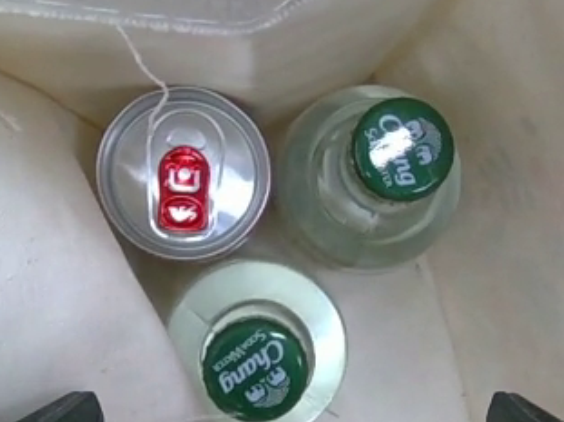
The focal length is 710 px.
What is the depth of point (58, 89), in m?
0.17
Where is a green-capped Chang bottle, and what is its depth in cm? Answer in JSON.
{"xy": [367, 174], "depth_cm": 18.4}
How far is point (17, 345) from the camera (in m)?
0.13
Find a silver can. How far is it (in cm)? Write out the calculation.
Position in the image: (182, 191)
Endpoints: (98, 173), (269, 173)
Size in the image = 269 - 98 = 171 px
Actual size ≈ 5.1 cm
Depth = focal length * actual size / size in the image = 710 * 5.1 / 171 = 21.2 cm
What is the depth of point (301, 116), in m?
0.23
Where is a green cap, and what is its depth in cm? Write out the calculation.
Position in the image: (254, 364)
Endpoints: (207, 345), (301, 392)
Size in the image = sqrt((301 - 207)^2 + (392 - 345)^2) = 105 px
Actual size ≈ 2.7 cm
Depth = focal length * actual size / size in the image = 710 * 2.7 / 105 = 18.3 cm
